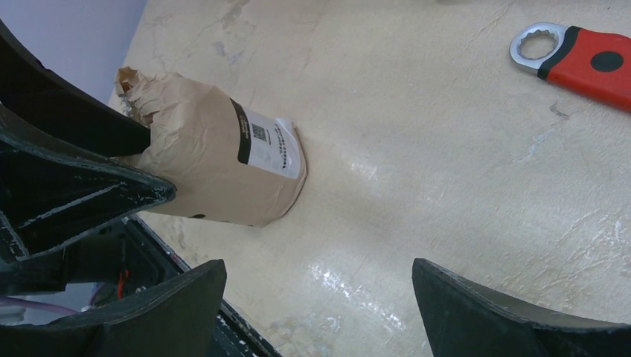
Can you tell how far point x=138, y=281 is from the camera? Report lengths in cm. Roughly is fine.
41 cm
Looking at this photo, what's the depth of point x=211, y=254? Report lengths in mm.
358 mm
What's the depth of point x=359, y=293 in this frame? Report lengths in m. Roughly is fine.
0.25 m
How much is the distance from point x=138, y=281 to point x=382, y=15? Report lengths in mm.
417 mm
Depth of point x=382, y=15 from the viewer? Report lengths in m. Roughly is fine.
0.29 m
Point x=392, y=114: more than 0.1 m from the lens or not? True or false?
true
